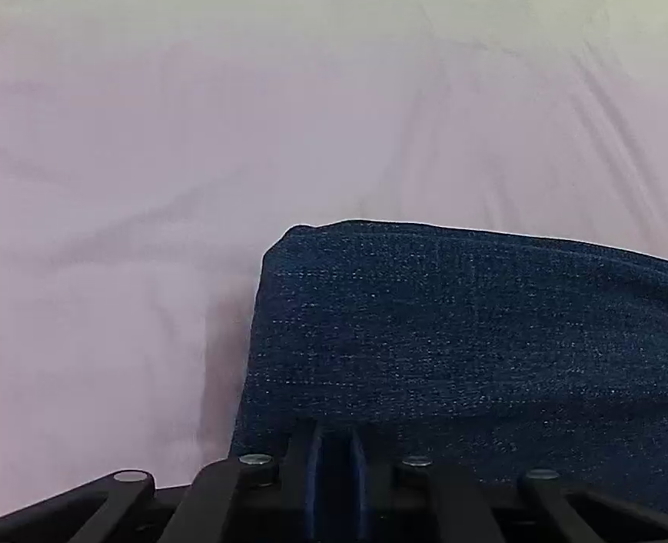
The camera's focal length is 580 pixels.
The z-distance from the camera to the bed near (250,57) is 26.1 cm.
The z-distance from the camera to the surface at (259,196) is 22.1 cm.
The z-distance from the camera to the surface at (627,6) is 37.4 cm.
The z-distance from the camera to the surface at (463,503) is 8.7 cm.
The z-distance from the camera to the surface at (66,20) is 25.5 cm.
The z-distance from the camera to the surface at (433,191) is 23.9 cm.
